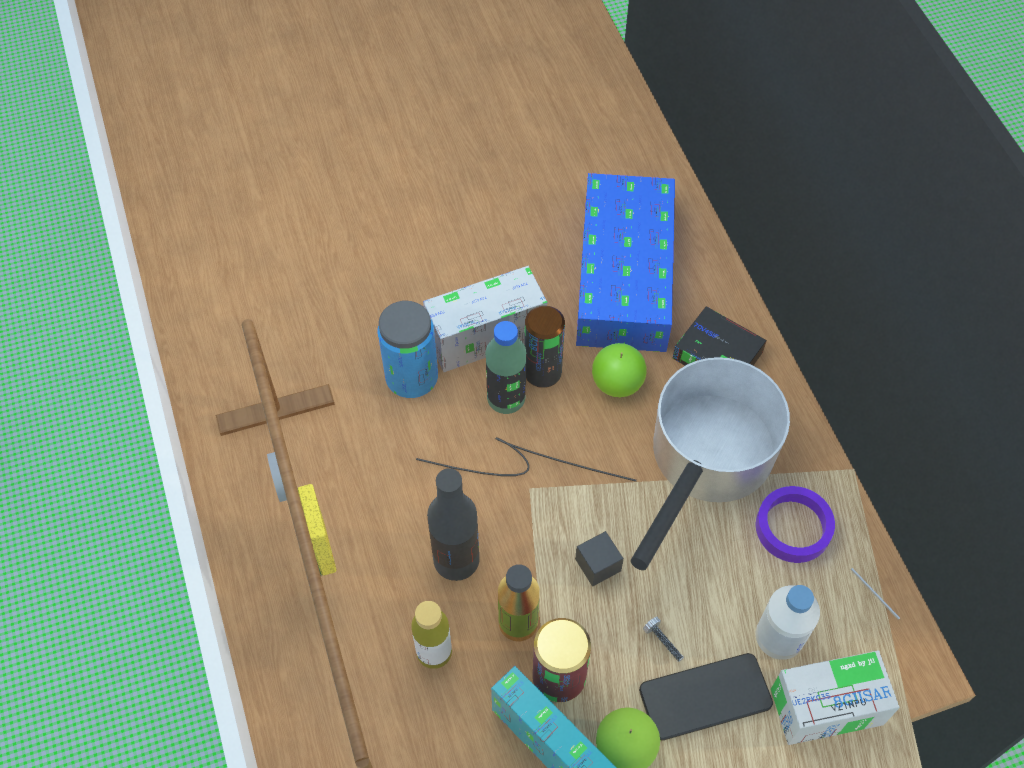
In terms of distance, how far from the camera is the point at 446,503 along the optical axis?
4.805 ft

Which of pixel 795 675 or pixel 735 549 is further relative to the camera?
pixel 735 549

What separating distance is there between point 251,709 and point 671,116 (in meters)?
1.596

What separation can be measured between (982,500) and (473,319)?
0.794 metres

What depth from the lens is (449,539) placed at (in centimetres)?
151.5

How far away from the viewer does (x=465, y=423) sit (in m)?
1.745

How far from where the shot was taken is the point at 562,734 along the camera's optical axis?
1434 mm

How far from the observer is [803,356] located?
2337 mm

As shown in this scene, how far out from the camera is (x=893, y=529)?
85.65 inches

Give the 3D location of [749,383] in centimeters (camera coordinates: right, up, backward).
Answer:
(32.0, 0.1, -170.9)

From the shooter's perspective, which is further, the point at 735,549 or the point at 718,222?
the point at 718,222

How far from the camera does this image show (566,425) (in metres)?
1.744

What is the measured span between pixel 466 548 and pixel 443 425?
9.62 inches

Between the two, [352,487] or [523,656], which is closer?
[523,656]

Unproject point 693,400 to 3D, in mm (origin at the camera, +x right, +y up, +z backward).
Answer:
(251, -23, -1757)

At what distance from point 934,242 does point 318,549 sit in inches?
37.57

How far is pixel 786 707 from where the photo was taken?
58.95 inches
